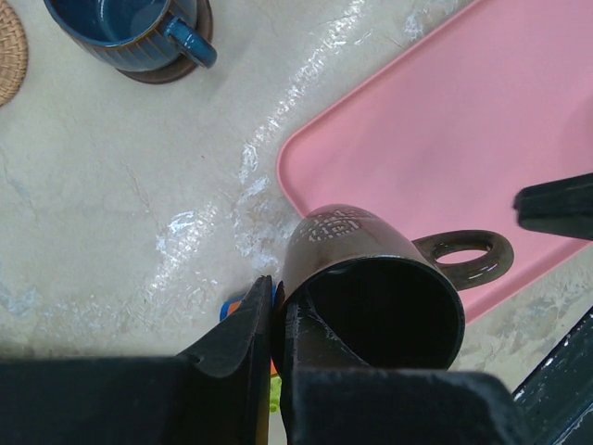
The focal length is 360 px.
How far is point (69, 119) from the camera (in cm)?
28.4
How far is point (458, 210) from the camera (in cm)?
30.6
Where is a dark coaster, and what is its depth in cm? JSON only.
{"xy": [182, 67], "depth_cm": 27.3}
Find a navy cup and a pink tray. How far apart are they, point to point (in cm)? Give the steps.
Navy cup: at (131, 22), depth: about 26.2 cm
Pink tray: at (478, 116), depth: about 29.0 cm
Difference across the image: about 27.5 cm
Depth difference = 29.0 - 26.2 = 2.8 cm
Distance = sqrt(difference across the image^2 + depth difference^2) = sqrt(27.5^2 + 2.8^2) = 27.6 cm
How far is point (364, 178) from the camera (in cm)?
29.9
